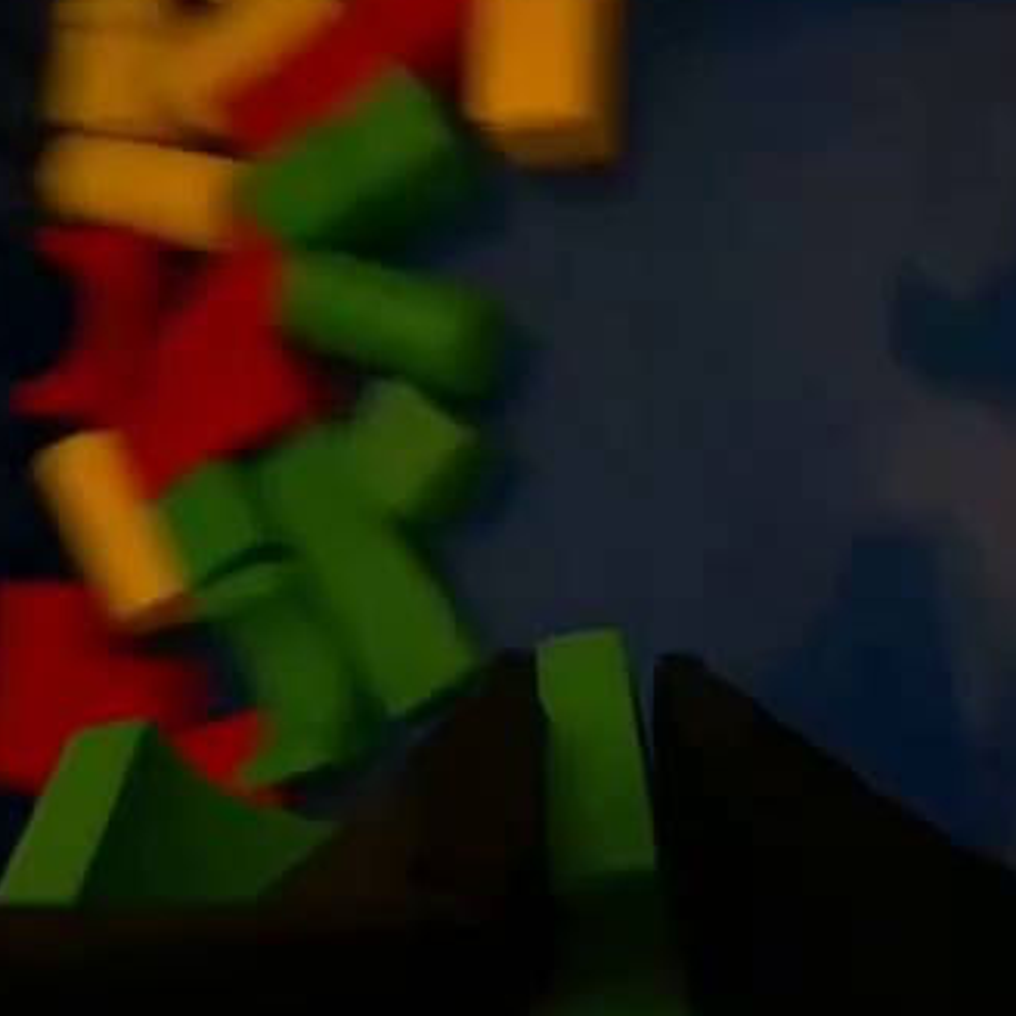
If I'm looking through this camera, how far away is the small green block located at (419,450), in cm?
27.7 centimetres
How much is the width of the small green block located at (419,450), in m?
0.040 metres
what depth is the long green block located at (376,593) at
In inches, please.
11.4 inches
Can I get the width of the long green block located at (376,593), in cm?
3.3 centimetres
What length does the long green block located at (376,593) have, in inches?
3.6 inches
